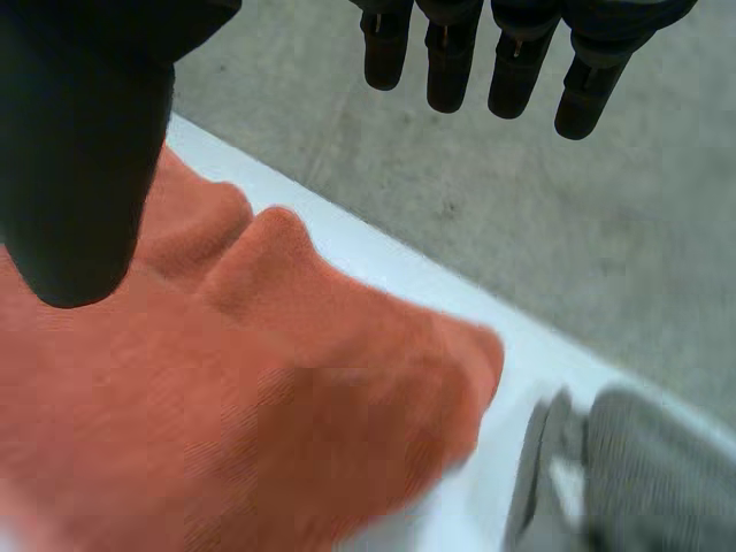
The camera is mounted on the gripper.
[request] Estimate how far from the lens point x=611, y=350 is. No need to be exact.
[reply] Around 59 centimeters
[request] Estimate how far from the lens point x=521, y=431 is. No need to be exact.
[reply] Around 35 centimeters
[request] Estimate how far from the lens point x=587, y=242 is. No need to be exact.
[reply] Around 56 centimeters
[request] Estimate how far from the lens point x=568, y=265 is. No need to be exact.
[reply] Around 58 centimeters
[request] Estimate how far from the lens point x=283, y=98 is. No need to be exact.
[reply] Around 66 centimeters
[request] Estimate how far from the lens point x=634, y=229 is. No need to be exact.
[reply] Around 54 centimeters
